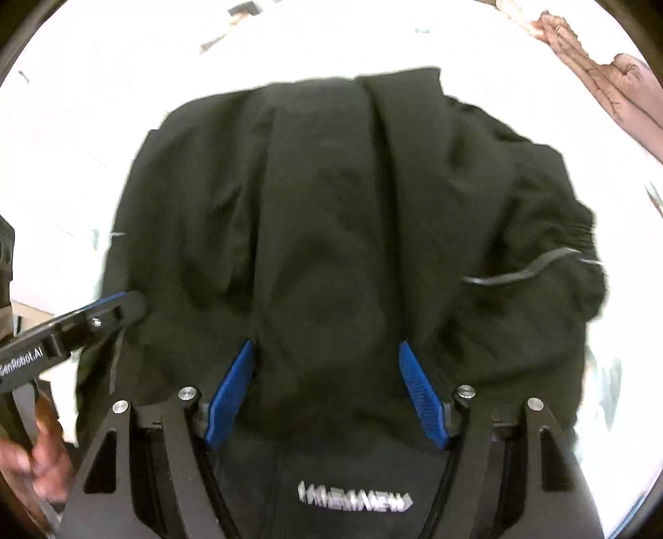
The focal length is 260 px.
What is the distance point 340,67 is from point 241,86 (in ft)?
0.613

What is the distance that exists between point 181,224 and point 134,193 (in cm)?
6.4

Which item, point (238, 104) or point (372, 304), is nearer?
point (372, 304)

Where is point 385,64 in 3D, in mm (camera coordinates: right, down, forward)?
(92, -349, 303)

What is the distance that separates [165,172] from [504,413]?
0.250 meters

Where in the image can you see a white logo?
(354, 503)

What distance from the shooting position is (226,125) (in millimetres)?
169

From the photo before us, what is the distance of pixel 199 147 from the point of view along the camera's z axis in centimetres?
16.5

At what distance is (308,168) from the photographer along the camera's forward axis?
14.5 centimetres

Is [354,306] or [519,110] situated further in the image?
[519,110]

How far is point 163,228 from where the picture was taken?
160mm

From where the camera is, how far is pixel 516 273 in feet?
0.453

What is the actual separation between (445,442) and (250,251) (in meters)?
0.144

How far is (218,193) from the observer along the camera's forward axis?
161mm

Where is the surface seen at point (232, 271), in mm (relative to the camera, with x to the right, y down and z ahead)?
(-62, -4, 154)

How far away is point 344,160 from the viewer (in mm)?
143

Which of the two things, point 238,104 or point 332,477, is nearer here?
point 332,477

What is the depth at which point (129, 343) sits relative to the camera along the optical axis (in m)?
0.144
